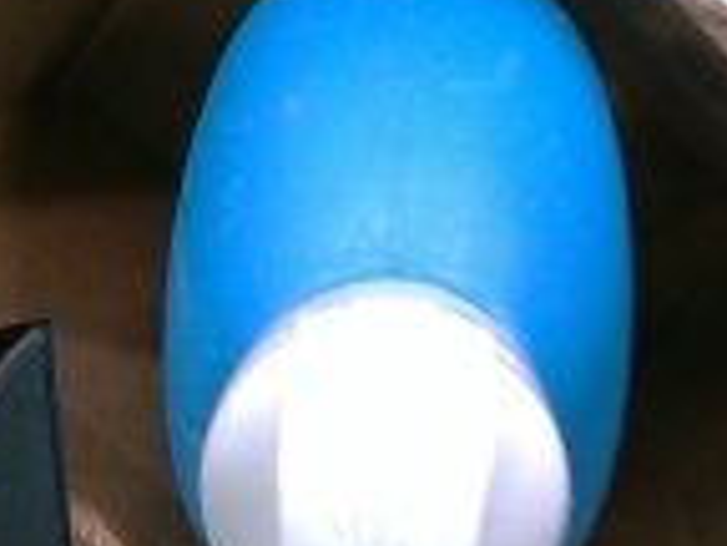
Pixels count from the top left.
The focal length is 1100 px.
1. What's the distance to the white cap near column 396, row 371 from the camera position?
9 centimeters, roughly.
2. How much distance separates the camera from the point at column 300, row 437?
That's 9 centimeters.
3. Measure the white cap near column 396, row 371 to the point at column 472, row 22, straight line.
roughly 5 centimeters
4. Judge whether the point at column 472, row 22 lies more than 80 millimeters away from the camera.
yes
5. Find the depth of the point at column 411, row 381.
Around 9 centimeters.
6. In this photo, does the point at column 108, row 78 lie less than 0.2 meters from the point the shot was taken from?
no
